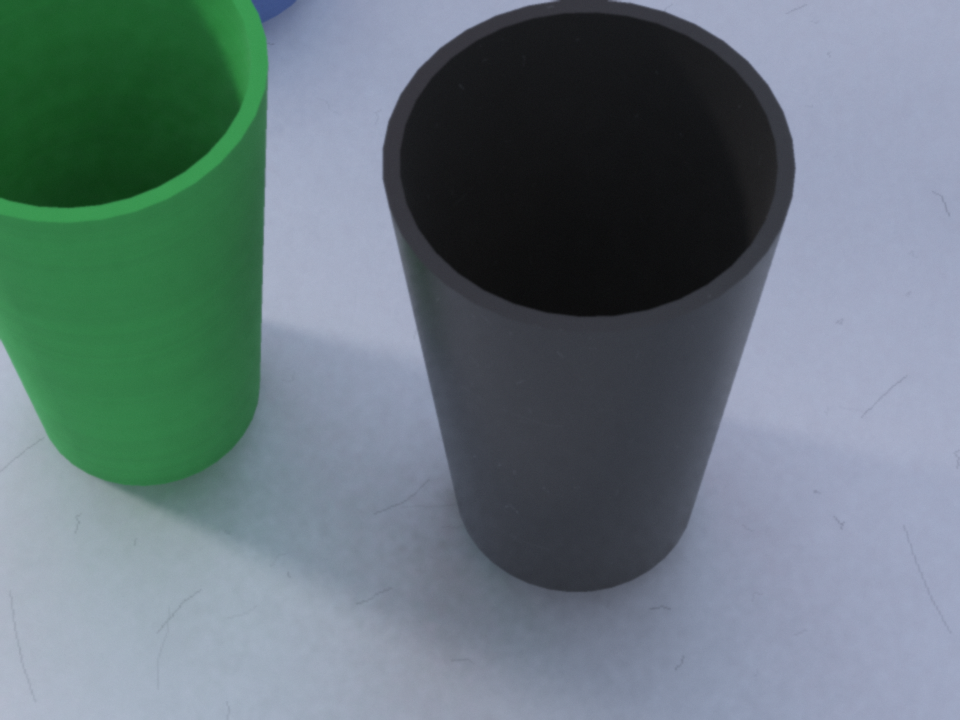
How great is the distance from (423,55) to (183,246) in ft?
0.493

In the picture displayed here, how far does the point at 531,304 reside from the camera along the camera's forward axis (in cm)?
53.3

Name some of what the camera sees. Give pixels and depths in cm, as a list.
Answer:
- cup [584,221]: 51.6 cm

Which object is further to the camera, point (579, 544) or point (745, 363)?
point (745, 363)

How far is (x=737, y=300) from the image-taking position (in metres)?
0.448

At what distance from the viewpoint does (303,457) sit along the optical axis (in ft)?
1.815

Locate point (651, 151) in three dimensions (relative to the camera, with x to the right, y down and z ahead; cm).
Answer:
(3.2, -3.8, 49.5)

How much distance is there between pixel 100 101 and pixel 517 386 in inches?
4.54

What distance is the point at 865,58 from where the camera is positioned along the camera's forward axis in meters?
0.607

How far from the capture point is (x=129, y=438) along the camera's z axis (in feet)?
1.738

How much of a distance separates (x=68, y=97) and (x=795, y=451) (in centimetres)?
16.4

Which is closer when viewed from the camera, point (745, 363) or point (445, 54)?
point (445, 54)

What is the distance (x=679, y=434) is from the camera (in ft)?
1.583

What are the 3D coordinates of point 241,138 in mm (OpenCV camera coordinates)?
(-41, -38, 463)

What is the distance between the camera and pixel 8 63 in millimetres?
503

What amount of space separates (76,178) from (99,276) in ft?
0.228

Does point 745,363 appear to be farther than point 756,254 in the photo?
Yes

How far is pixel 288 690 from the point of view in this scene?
0.525 m
